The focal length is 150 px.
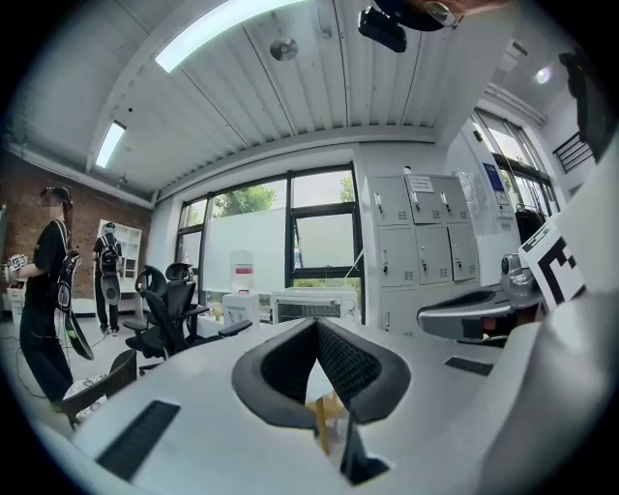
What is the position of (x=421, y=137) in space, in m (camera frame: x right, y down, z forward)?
(1.433, -1.442, 1.385)

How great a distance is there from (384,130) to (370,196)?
4.215ft

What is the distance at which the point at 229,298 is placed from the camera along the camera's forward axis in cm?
130.5

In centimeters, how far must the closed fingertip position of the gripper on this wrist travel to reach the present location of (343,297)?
56.5

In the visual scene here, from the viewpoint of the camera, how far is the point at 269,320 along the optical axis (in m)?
1.786

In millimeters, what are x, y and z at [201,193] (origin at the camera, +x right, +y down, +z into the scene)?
(-2180, -1051, 2390)

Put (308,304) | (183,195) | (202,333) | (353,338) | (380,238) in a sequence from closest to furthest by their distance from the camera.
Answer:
(353,338), (308,304), (380,238), (202,333), (183,195)

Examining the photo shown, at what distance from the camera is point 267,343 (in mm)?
67

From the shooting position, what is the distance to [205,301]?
2104 mm

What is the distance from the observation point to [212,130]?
4.542 feet

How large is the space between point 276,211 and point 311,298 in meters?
1.685

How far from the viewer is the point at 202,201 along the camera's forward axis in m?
2.485

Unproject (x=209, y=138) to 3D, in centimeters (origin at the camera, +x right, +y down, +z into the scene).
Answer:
(-144.0, -152.1, 151.5)

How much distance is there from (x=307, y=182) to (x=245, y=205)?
106.8 centimetres

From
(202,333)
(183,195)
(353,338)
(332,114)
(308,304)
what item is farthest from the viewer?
(183,195)

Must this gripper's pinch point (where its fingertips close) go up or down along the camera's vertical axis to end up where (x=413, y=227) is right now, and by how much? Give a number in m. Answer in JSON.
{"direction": "up", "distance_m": 0.197}

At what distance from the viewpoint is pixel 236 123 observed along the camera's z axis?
4.547 ft

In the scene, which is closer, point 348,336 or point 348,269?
point 348,336

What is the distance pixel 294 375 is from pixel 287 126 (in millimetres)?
2249

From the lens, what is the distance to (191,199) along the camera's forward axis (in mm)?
2529

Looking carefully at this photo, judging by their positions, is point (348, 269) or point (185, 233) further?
point (185, 233)

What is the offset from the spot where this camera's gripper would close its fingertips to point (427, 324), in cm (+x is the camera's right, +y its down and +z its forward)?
(11.8, 3.2, 1.5)

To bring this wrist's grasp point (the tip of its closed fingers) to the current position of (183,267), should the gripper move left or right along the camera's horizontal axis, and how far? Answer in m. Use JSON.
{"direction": "left", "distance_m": 1.102}

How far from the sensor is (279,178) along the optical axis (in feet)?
6.990

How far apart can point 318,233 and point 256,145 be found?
5.256 feet

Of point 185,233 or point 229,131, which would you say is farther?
point 185,233

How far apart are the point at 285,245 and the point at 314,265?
18.44 inches
